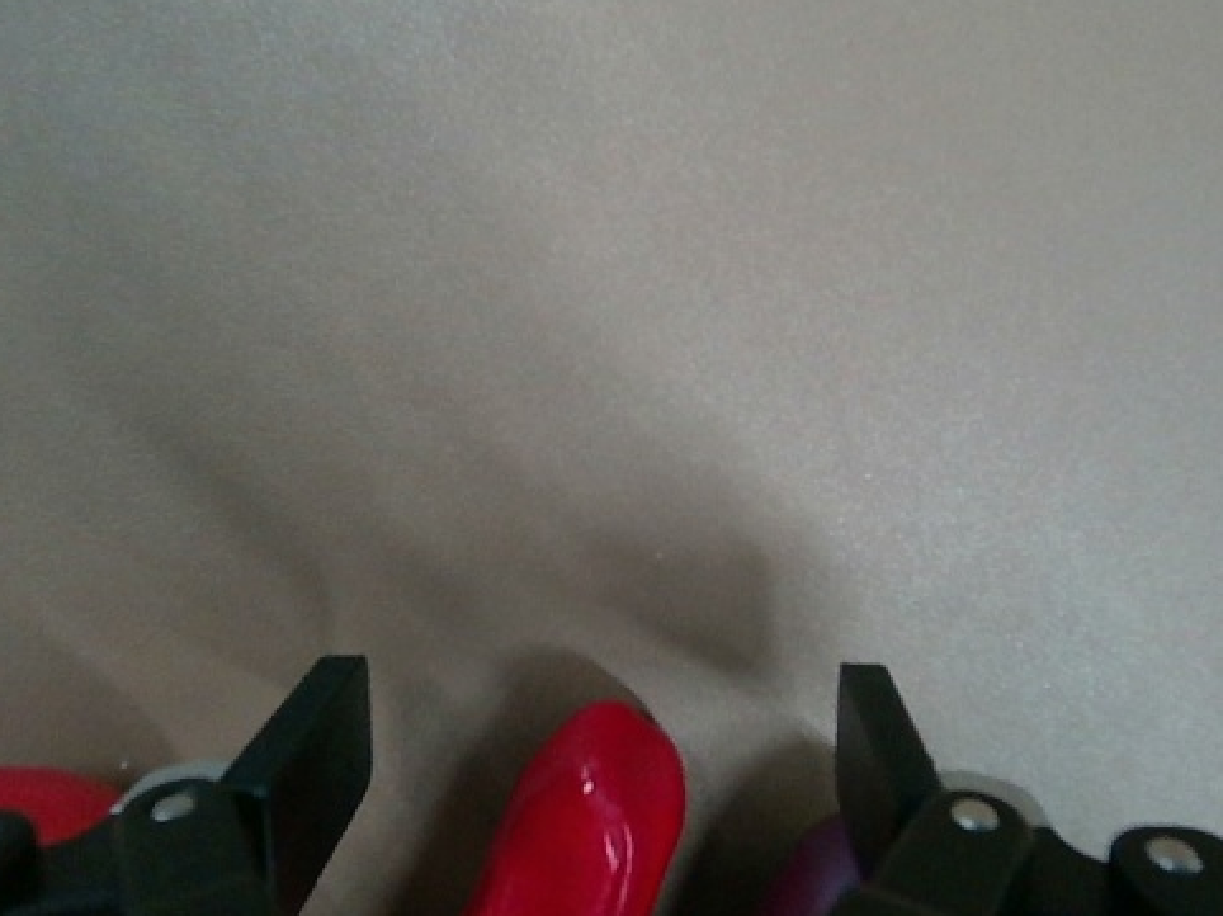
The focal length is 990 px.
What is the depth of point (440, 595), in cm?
16.2
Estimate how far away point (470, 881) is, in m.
0.166
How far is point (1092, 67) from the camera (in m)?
0.164
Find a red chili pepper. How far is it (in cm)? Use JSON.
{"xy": [584, 833], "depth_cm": 13.3}
